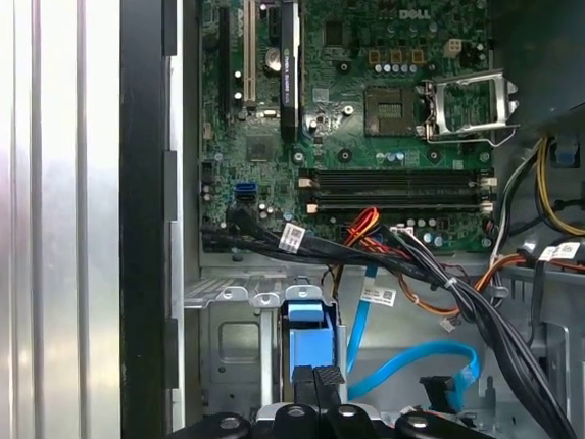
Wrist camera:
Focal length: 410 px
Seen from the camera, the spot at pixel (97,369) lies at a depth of 0.34 metres.
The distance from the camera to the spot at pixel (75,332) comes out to 0.35 metres.
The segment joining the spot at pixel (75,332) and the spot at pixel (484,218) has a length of 0.36 metres.
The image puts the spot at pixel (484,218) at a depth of 0.34 metres.
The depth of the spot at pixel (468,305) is 0.27 metres.
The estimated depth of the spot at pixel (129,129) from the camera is 0.18 metres.
